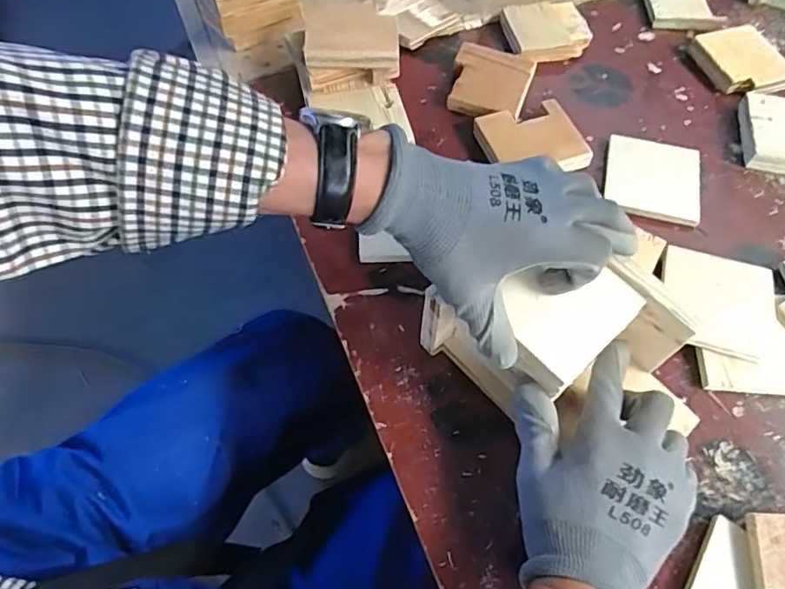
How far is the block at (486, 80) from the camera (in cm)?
58.7
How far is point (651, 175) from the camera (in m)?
0.534
